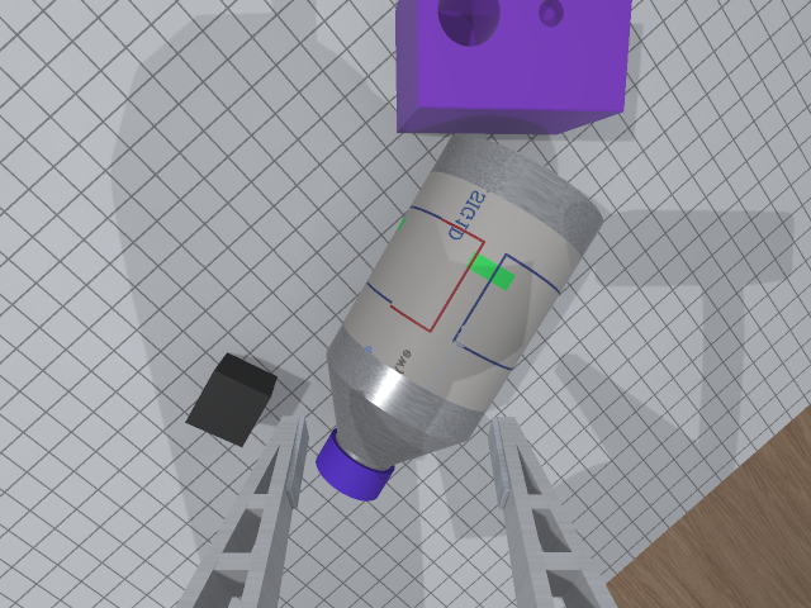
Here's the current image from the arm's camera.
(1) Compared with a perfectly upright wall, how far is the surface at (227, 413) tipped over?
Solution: ~90 degrees.
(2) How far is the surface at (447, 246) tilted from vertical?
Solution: ~54 degrees.
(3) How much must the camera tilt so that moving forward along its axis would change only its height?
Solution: ~14 degrees.
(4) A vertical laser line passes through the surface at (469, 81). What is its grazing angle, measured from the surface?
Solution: ~90 degrees.
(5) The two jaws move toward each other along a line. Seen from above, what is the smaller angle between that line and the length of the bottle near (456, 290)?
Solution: ~60 degrees.
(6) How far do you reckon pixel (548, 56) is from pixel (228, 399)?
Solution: ~17 centimeters.
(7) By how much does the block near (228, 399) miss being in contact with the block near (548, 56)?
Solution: ~12 centimeters.
